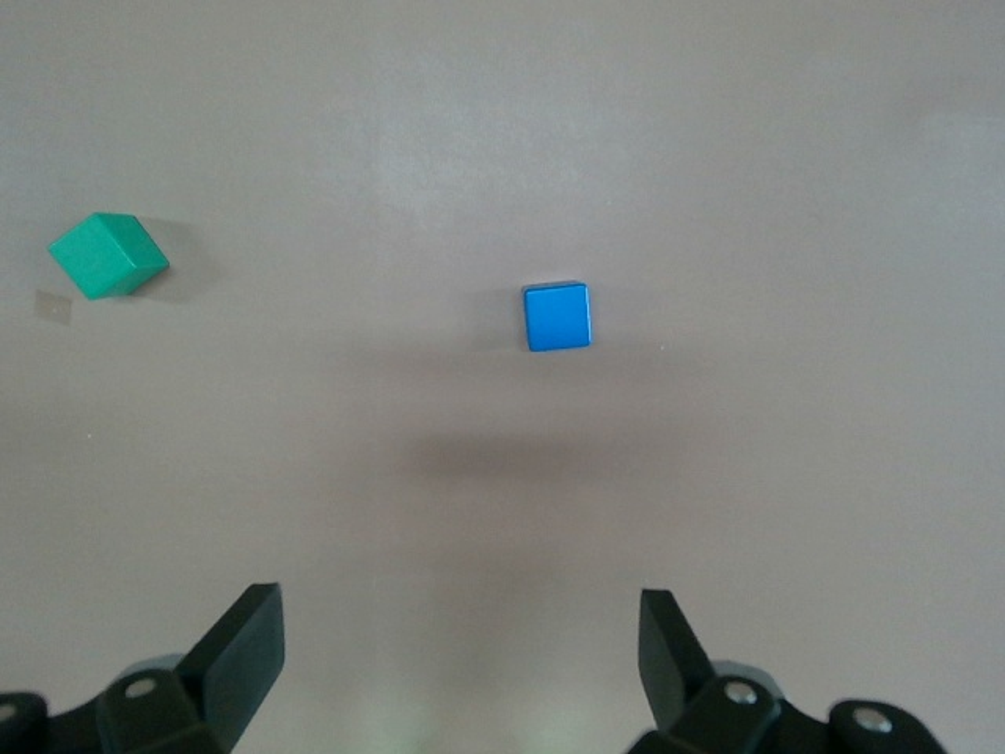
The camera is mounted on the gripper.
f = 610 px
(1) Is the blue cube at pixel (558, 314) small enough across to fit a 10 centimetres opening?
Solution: yes
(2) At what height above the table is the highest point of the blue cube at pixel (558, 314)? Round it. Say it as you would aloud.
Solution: five centimetres
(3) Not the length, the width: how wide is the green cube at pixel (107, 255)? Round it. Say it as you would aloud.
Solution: six centimetres
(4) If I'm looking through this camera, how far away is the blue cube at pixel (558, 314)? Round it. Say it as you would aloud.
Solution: forty-eight centimetres
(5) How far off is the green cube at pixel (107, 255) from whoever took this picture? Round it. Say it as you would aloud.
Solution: forty-six centimetres
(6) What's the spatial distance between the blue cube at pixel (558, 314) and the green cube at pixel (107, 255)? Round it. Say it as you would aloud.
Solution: thirty-five centimetres
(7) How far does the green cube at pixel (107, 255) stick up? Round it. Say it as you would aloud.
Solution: five centimetres
